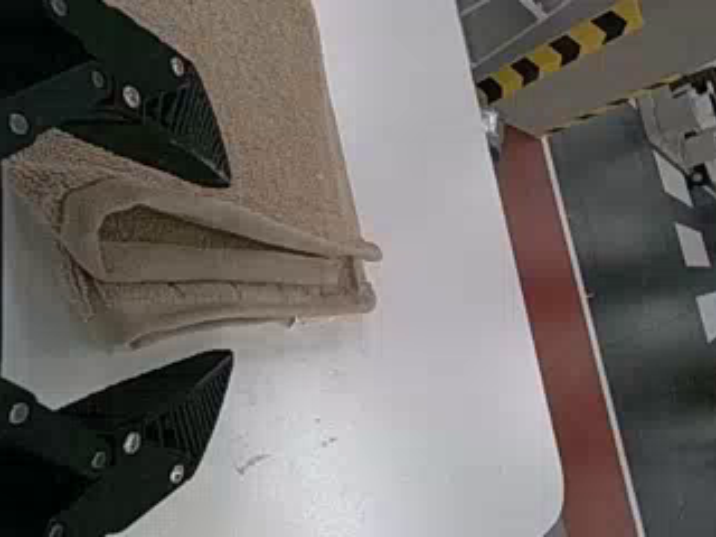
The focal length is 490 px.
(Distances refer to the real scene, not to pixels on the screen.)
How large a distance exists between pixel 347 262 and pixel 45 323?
0.154m

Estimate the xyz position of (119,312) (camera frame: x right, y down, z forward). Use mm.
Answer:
(-96, 18, 206)

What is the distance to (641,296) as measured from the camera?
3772 mm

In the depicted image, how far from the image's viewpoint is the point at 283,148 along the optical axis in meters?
0.290

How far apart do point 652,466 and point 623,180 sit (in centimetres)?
257.5

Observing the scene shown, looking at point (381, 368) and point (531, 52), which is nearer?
point (381, 368)

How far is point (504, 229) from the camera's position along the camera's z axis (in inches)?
18.68

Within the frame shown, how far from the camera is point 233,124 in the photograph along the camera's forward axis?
10.52 inches

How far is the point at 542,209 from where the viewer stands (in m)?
2.797

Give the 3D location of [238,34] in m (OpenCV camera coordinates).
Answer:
(-0.069, -0.136, 0.289)

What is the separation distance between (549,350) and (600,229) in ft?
4.778

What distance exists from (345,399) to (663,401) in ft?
13.534

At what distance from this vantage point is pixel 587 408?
8.456 feet

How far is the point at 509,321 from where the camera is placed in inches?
17.30

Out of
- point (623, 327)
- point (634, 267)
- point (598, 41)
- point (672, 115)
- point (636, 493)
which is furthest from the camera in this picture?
point (672, 115)

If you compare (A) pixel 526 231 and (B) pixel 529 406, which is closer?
(B) pixel 529 406

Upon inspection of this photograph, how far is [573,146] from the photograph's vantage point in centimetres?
349.6

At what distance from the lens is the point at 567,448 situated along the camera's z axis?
238.0 centimetres

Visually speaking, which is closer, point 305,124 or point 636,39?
point 305,124

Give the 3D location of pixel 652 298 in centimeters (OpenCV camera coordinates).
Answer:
(258.8, 26.7, 401.9)

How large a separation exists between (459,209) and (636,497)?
311.0cm

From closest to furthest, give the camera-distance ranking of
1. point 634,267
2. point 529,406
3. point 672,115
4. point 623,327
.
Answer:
1. point 529,406
2. point 623,327
3. point 634,267
4. point 672,115

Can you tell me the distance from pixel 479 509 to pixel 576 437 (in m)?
2.460
